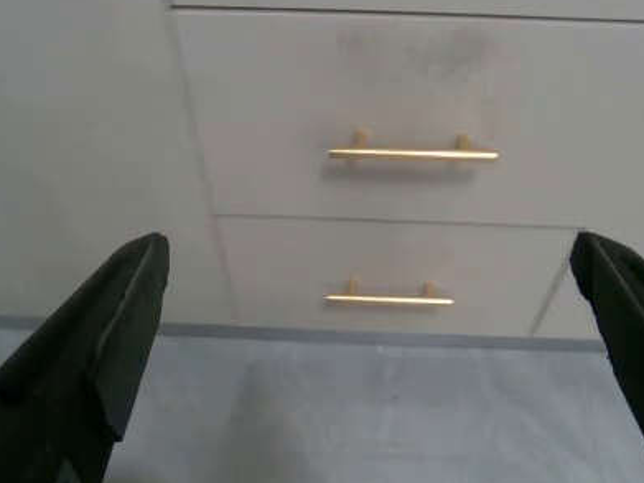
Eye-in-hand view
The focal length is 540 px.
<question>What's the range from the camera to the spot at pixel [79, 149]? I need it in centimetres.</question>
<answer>56.3</answer>
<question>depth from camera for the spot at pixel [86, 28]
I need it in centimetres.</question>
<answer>46.3</answer>
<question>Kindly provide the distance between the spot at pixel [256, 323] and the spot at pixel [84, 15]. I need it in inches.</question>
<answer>19.1</answer>
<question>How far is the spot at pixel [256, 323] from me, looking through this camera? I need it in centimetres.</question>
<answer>81.3</answer>
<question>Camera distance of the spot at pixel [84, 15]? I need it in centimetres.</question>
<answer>45.4</answer>
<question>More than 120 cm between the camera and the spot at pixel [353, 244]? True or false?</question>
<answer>false</answer>
